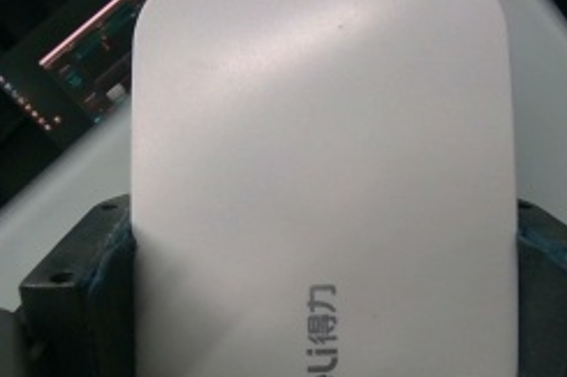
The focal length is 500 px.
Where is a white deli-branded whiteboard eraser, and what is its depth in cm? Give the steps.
Position in the image: (322, 195)
Edge pixels: (140, 259), (514, 259)
Size in pixels = 514 − 140 = 374 px
True size ≈ 7.0 cm
Distance from the camera = focal length × true size / size in pixels = 500 × 7.0 / 374 = 9.4 cm
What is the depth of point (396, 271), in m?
0.092
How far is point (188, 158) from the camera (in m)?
0.094
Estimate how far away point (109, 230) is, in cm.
9.3
